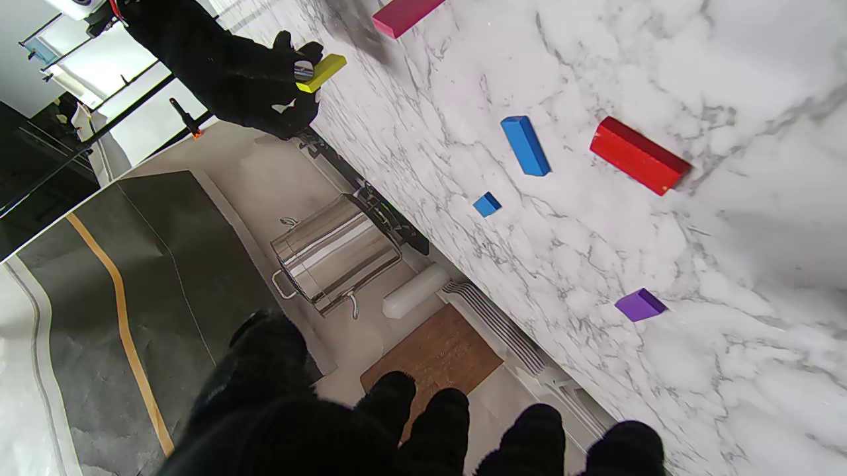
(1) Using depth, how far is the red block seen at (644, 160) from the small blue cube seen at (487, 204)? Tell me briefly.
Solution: About 7.7 inches, straight-line.
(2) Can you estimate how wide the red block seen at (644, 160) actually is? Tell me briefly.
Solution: About 0.7 inches across.
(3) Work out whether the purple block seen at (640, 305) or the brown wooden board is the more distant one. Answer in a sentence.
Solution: The brown wooden board is further.
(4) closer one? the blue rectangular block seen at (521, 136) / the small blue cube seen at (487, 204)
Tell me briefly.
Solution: Closer: the blue rectangular block
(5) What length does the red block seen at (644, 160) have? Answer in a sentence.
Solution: It comes to about 1.7 inches.
